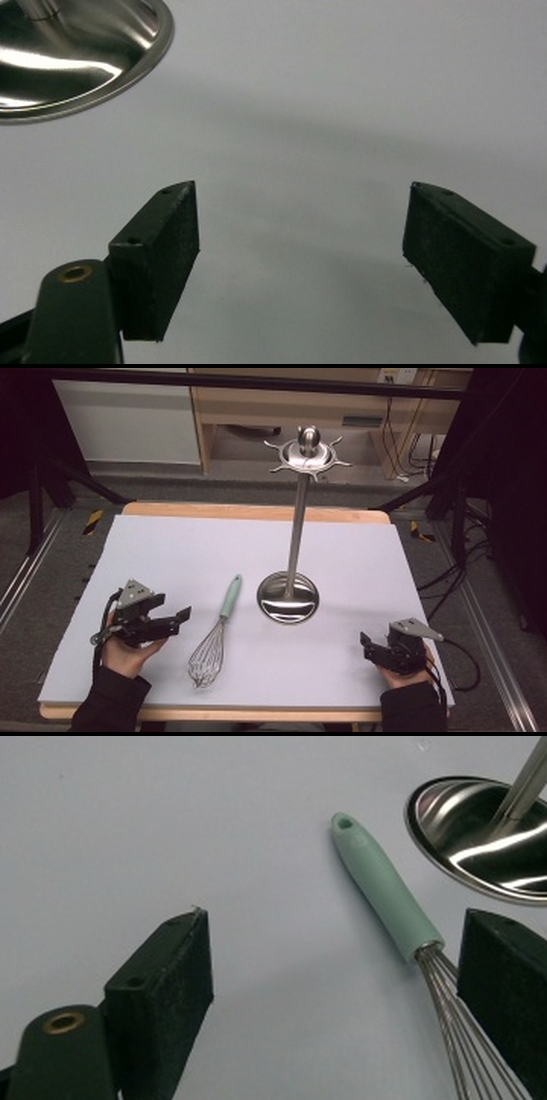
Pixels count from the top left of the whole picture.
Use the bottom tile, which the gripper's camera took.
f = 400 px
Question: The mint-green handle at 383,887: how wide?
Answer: My estimate is 1.0 inches.

